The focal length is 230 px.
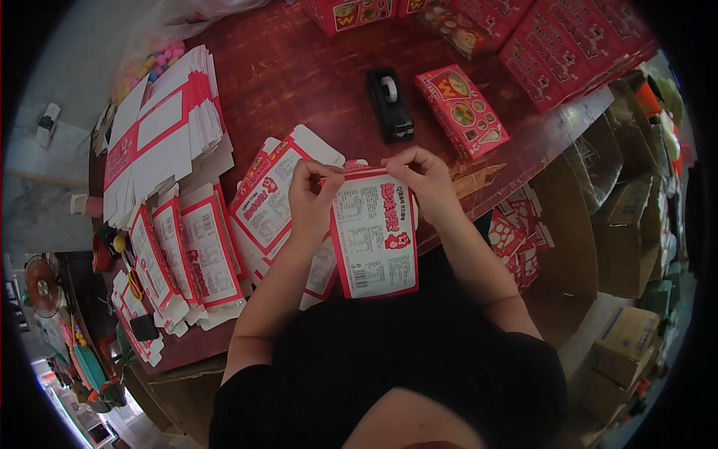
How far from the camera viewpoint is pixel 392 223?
1.063 feet

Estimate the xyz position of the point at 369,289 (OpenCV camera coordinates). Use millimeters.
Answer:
(25, 111, 350)

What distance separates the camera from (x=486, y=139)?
1.250 feet

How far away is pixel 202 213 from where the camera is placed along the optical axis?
0.383 metres

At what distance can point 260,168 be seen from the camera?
0.449 m

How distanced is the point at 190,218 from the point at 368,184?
362 millimetres

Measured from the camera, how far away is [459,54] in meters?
0.441

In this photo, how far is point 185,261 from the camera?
1.116 ft

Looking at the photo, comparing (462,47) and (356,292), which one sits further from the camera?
(462,47)

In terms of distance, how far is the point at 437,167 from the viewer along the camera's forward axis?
28.3cm

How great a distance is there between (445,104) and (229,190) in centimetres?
48.5

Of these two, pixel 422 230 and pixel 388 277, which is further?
pixel 422 230

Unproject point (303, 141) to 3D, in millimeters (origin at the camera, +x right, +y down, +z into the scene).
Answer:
(-101, -159, 441)

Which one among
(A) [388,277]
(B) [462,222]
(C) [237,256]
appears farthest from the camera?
(C) [237,256]

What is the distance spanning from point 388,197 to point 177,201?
0.396 meters

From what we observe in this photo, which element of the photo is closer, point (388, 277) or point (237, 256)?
point (388, 277)

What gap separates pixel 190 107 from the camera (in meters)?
0.362

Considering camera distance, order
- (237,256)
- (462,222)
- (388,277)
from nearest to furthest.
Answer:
1. (462,222)
2. (388,277)
3. (237,256)

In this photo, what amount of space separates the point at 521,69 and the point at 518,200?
67.6cm

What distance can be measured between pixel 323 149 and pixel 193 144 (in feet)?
0.889

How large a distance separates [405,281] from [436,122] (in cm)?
33.4

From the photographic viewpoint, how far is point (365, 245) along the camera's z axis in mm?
331

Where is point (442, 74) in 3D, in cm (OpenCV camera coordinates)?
(19.2, -31.5, 39.9)
